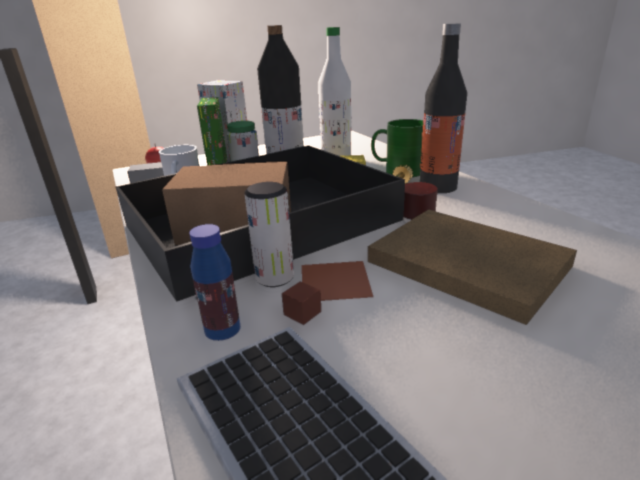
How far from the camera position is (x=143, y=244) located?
0.664 metres

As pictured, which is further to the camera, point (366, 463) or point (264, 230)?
point (264, 230)

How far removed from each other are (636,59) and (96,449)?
14.002ft

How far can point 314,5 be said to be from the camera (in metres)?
2.890

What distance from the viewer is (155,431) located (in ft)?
4.535

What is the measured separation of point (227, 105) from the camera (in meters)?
0.971

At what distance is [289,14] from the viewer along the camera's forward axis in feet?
9.435

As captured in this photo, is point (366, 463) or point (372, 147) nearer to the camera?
point (366, 463)

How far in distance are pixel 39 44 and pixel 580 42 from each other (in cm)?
393.6

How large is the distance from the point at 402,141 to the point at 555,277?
475 mm

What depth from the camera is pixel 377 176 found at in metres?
0.769

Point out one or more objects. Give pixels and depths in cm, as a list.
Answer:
- bottle [280,94]: 88.5 cm
- box [212,131]: 89.5 cm

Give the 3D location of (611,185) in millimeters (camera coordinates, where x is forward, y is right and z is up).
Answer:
(3084, 2085, 390)

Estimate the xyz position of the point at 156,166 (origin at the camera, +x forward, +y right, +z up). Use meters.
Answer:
(0.960, -0.364, 0.164)

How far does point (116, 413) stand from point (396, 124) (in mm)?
1298

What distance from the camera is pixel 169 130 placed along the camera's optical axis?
300.1cm

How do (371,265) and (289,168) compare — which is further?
(289,168)

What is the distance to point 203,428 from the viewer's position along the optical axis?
36.9 centimetres
